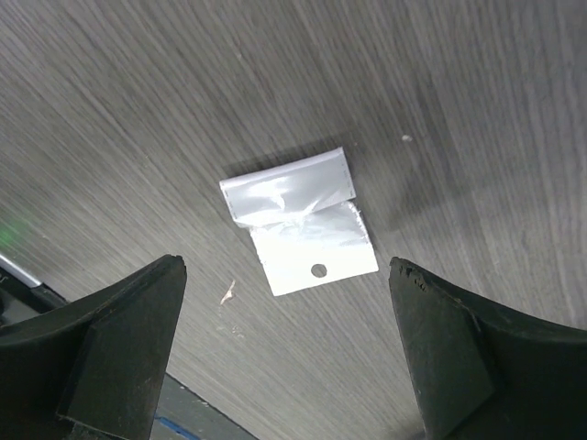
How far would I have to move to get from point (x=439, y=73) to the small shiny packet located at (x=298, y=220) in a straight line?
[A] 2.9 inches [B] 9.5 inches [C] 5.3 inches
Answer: A
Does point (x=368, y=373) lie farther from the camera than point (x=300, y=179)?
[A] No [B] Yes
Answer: B
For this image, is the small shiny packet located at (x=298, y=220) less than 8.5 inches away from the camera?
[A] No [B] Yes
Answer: B
